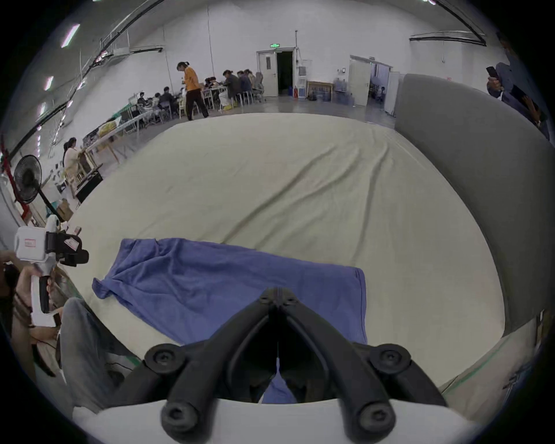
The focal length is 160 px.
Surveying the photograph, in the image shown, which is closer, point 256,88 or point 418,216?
point 418,216

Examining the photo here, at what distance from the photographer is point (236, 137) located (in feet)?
2.391

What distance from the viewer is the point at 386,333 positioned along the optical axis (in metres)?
0.191

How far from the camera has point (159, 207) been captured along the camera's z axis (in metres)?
0.406

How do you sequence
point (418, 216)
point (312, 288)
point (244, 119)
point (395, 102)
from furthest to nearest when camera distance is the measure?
point (395, 102)
point (244, 119)
point (418, 216)
point (312, 288)

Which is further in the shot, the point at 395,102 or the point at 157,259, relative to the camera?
the point at 395,102

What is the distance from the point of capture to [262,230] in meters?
0.339

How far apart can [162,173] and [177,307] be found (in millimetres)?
577

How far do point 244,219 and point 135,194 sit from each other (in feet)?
1.605

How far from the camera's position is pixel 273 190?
42.3cm

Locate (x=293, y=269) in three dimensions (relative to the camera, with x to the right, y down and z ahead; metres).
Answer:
(0.026, 0.077, 0.263)

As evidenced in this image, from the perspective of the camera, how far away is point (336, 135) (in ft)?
2.336

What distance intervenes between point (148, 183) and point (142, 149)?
2.394ft

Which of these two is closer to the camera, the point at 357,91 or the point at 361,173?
the point at 361,173

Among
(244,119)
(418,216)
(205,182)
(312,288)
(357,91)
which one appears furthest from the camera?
(357,91)

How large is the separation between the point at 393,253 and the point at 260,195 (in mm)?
341

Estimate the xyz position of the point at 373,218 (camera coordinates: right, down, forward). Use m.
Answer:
(0.229, -0.009, 0.351)

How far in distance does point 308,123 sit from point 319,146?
367 mm

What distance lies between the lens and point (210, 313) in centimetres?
17.6

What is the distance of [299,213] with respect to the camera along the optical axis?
36.6 cm

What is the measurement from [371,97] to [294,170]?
8.174 metres

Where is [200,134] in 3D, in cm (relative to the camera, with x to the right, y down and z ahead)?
(-47.3, -53.8, 84.6)

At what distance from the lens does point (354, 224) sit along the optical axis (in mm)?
340
